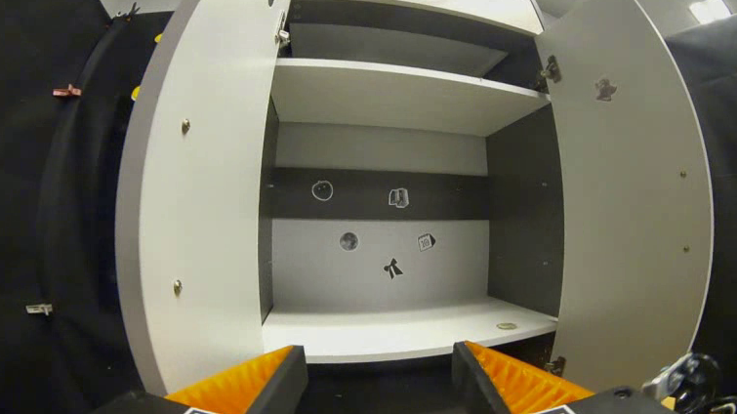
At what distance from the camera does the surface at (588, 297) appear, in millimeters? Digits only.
367
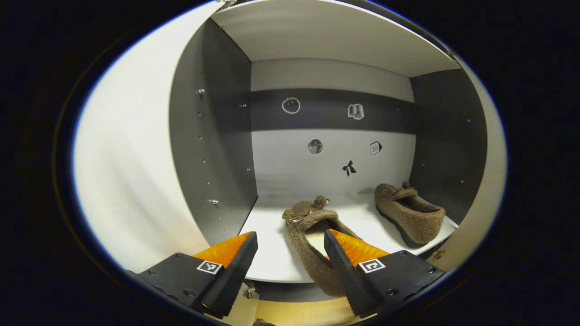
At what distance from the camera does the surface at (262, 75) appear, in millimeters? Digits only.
300
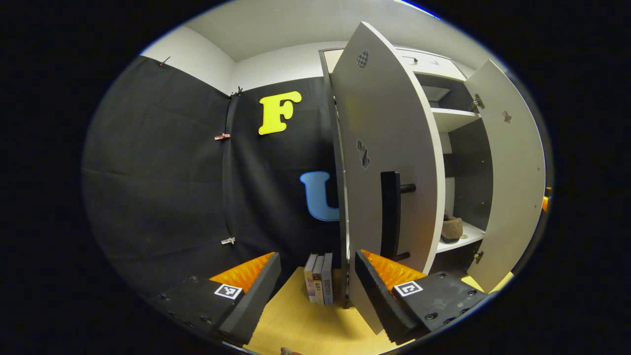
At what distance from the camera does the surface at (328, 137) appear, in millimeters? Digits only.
873
